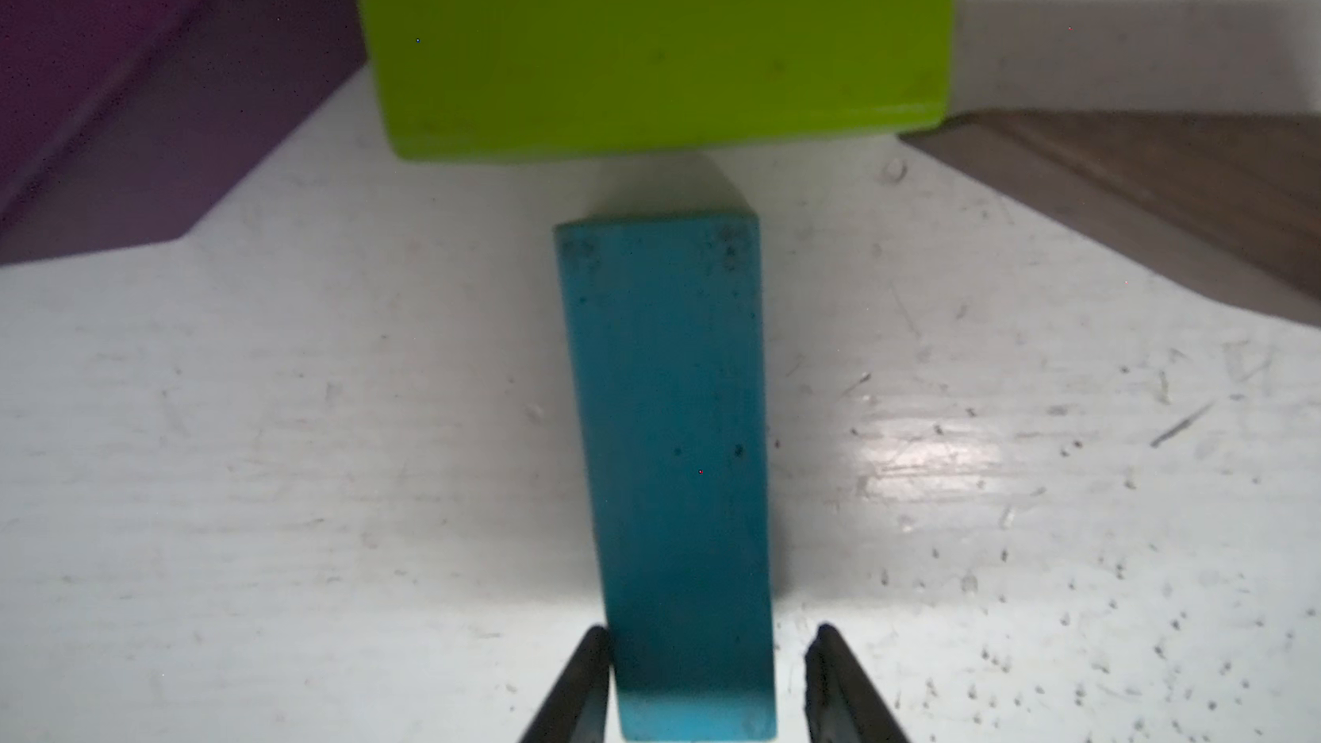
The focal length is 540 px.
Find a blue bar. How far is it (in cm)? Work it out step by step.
Location: (673, 417)
Edge pixels: (584, 454), (766, 446)
Size in the image = √((766 − 584)² + (454 − 446)²) = 182 px
Real size ≈ 2.8 cm
Distance = focal length × real size / size in the image = 540 × 2.8 / 182 = 8.3 cm
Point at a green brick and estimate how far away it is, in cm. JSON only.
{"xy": [648, 5], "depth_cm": 5.4}
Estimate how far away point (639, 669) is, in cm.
9.1
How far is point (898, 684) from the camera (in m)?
0.113
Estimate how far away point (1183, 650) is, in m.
0.107
